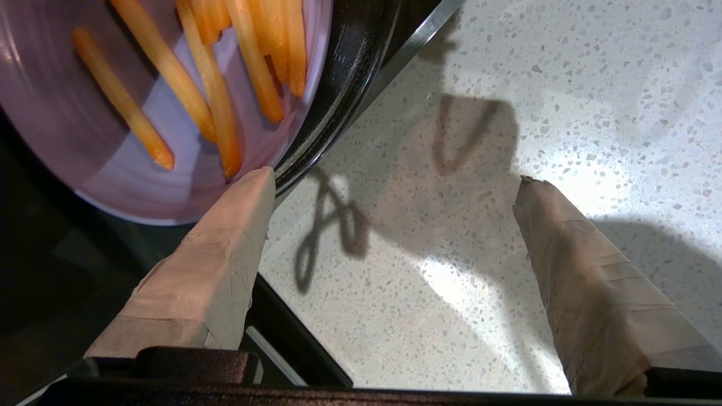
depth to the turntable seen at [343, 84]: 15.3 cm
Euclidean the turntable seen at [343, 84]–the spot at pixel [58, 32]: 14.9 cm
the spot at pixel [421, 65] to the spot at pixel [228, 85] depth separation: 3.0 cm
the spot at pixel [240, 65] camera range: 16.9 cm
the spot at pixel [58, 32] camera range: 17.8 cm
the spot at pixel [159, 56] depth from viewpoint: 17.1 cm
